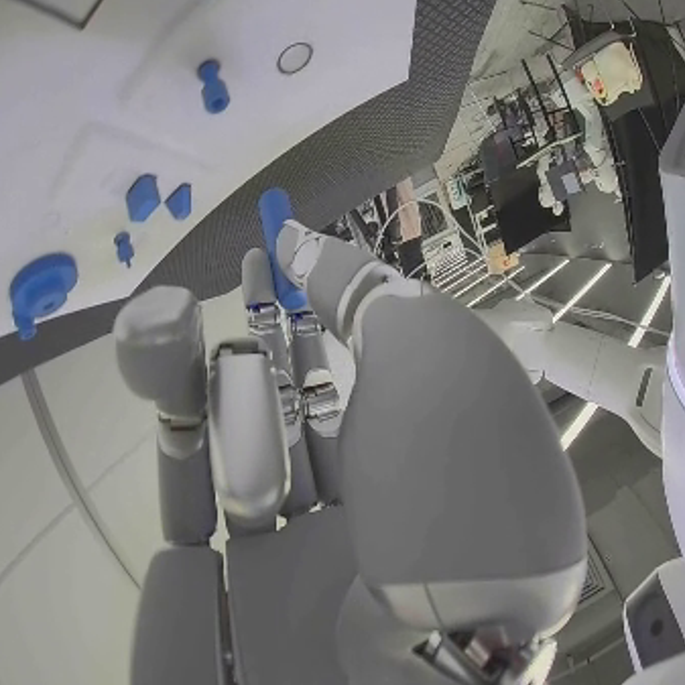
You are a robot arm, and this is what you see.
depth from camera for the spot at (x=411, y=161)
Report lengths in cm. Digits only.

47.5

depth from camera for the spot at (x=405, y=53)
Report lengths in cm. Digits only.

16.9

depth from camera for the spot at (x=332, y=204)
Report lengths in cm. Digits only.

50.1

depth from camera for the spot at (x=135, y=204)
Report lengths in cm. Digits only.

14.3

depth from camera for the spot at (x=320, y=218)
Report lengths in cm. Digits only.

53.9

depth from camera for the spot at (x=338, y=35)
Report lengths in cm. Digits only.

12.7

